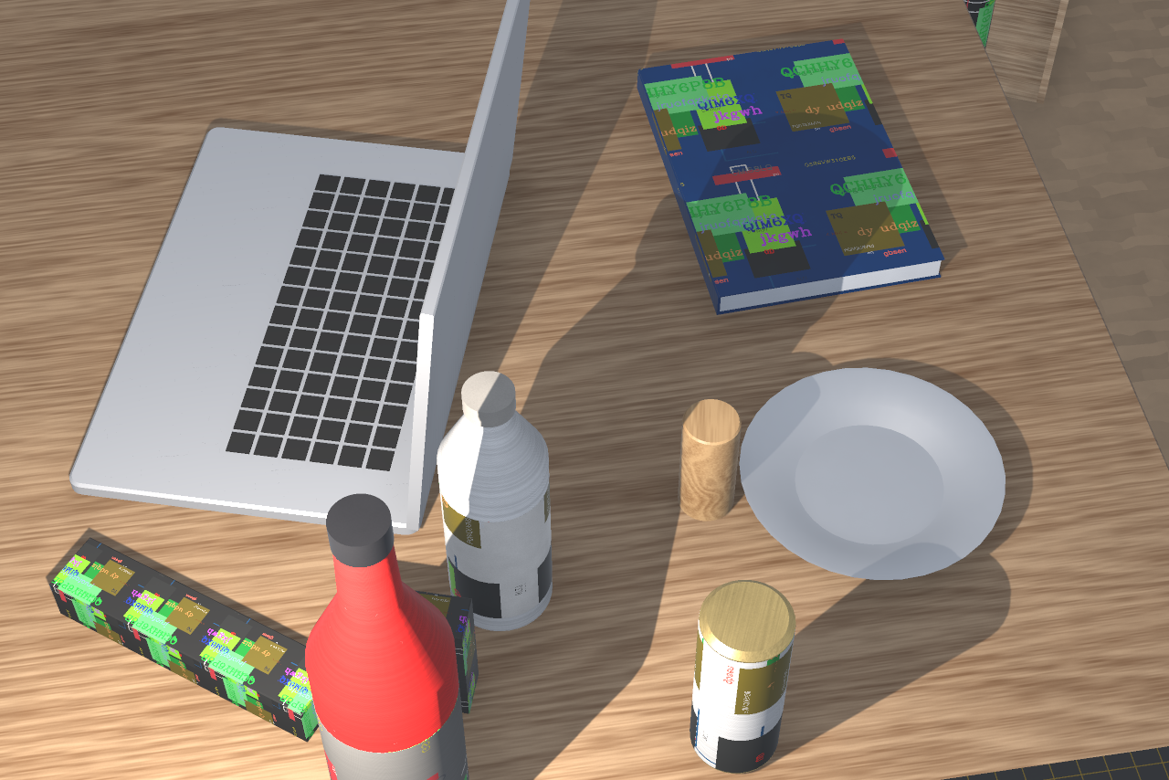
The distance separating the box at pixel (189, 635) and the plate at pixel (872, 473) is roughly 0.5 m.
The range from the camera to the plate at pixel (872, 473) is 1.3 m.
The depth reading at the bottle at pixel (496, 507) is 1.1 m.
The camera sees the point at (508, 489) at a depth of 1.1 m.
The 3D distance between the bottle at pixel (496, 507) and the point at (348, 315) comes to 0.3 m.
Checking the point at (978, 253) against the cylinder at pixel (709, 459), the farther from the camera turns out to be the point at (978, 253).
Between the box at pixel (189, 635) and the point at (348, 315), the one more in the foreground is the box at pixel (189, 635).
